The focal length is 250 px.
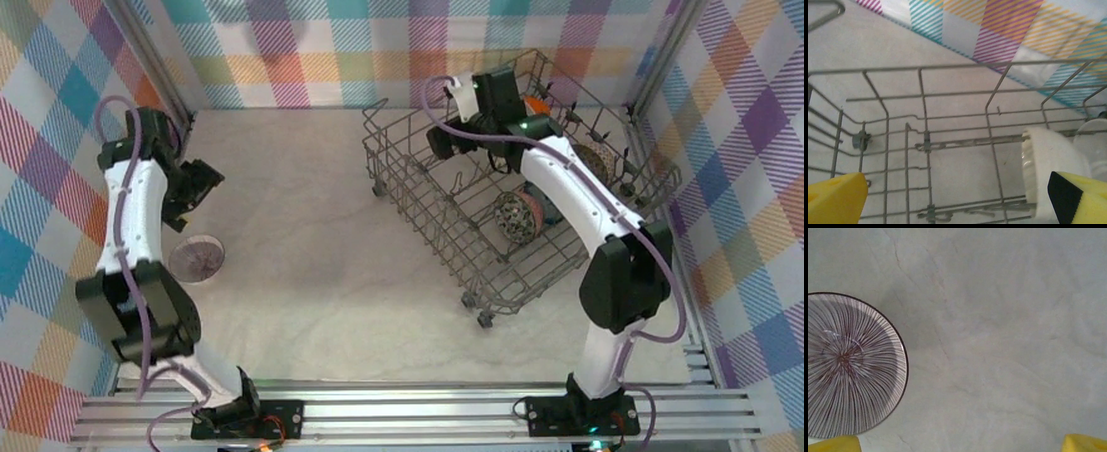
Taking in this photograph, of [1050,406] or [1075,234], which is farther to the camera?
[1050,406]

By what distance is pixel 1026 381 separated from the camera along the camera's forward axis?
0.295m

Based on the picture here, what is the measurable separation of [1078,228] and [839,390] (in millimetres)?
299

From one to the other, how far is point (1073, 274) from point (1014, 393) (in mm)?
151

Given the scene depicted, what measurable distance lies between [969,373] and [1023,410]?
84mm

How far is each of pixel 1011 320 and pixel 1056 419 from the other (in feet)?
0.471

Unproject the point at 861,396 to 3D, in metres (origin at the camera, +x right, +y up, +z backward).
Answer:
(-0.087, -0.052, -0.228)

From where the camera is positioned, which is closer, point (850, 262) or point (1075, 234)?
point (850, 262)

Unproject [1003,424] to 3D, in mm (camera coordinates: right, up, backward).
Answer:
(54, -100, -296)

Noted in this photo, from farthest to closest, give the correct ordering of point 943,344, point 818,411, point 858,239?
point 943,344 > point 858,239 > point 818,411

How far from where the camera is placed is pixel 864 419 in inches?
8.19

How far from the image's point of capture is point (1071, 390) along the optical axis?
31.3 centimetres

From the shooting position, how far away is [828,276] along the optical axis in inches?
9.05

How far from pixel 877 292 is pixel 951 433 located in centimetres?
17.0

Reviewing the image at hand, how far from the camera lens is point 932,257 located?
25.0cm

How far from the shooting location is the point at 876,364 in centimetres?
23.5

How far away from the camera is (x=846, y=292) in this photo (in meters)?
0.236

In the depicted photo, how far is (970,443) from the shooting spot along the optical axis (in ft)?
0.950

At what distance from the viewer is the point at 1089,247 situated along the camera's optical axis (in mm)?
289

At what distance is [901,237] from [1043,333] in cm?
18.2

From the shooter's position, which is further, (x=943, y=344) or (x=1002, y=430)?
(x=1002, y=430)

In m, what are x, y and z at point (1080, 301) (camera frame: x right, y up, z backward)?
(0.144, 0.045, -0.296)

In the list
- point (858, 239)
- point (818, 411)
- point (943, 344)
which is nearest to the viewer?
point (818, 411)
